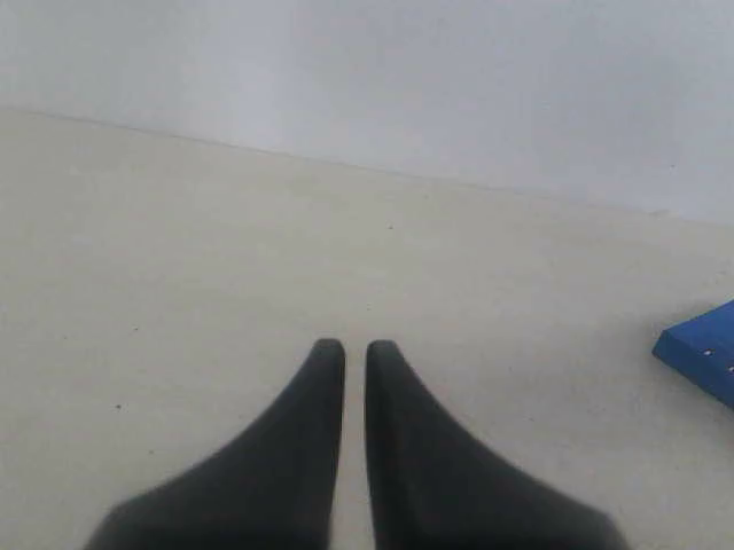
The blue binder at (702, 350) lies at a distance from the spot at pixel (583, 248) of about 17.9 cm.
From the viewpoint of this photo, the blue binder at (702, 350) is 41.7 cm away.
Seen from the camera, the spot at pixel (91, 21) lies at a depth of 58.7 cm.
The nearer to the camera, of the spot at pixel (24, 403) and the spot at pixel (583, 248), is the spot at pixel (24, 403).
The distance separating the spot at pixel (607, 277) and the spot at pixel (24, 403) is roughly 47.3 cm.
